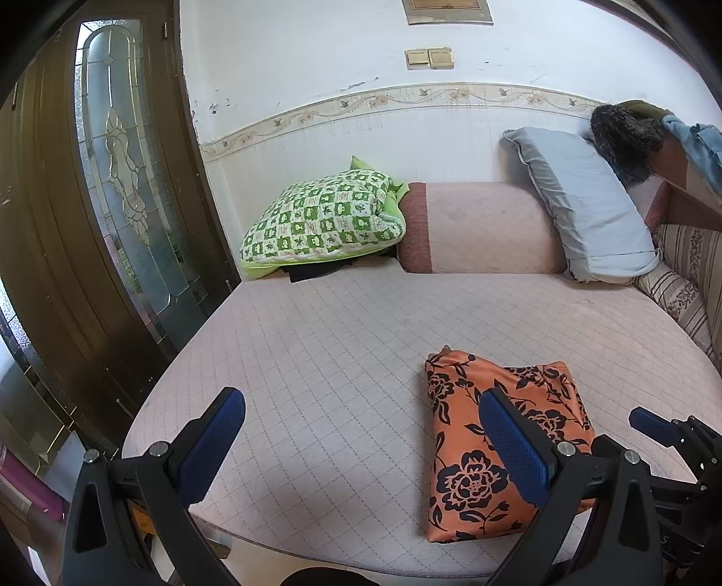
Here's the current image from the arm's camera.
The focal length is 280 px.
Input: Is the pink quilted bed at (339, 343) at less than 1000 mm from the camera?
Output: Yes.
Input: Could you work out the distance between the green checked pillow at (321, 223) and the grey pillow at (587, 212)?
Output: Straight-line distance, the green checked pillow at (321, 223) to the grey pillow at (587, 212): 731 mm.
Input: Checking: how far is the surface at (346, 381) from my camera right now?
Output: Measured from the camera, the surface at (346, 381) is 478 mm away.
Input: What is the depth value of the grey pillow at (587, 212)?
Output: The grey pillow at (587, 212) appears at a camera distance of 519 mm.
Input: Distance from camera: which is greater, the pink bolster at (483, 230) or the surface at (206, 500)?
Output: Between the surface at (206, 500) and the pink bolster at (483, 230), the one that lies farther from the camera is the pink bolster at (483, 230).
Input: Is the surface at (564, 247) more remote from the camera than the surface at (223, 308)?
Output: No.
